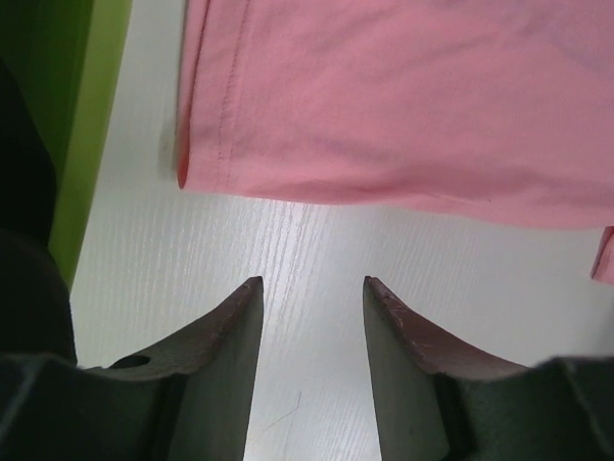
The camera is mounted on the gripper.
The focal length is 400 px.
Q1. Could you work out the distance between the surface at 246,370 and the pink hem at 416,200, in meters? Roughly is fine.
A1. Roughly 0.17 meters in a straight line.

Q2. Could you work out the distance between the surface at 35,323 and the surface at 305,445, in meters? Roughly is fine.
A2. Roughly 0.25 meters in a straight line.

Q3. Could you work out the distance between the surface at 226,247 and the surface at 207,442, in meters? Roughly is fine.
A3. Roughly 0.15 meters in a straight line.

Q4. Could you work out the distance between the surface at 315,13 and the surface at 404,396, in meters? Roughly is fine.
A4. Roughly 0.19 meters in a straight line.

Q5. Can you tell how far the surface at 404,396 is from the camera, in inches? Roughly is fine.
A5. Around 3 inches.

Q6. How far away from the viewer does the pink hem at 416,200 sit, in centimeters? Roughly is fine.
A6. 25 centimeters, roughly.

